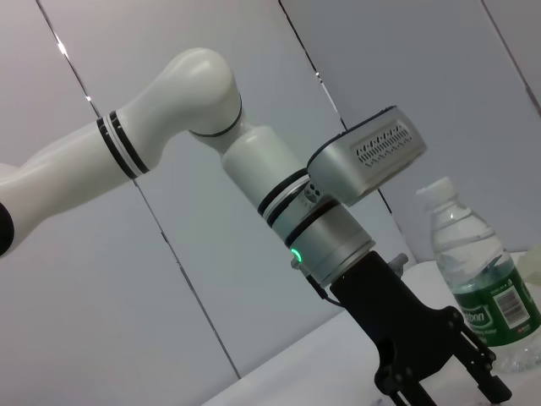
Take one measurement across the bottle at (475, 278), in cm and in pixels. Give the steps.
Real size ≈ 5.7 cm
Endpoints: (451, 291), (512, 260)
Size in the image = sqrt((512 - 451)^2 + (291 - 260)^2) = 68 px
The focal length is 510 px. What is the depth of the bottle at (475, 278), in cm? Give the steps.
Distance from the camera = focal length * real size / size in the image = 510 * 5.7 / 68 = 42.8 cm
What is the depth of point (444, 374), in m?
0.515
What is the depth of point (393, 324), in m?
0.389
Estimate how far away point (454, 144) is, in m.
0.762
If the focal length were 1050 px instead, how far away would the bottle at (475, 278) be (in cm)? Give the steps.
Distance from the camera = focal length * real size / size in the image = 1050 * 5.7 / 68 = 88.0 cm
